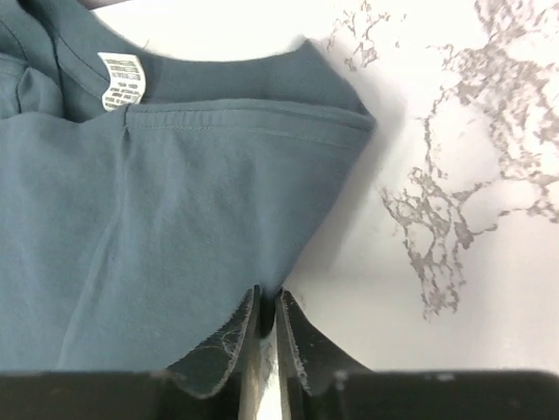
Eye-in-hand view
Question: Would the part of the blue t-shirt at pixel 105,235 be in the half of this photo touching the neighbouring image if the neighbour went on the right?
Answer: no

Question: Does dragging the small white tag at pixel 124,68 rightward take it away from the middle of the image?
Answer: no

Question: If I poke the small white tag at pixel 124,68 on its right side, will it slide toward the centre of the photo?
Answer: no

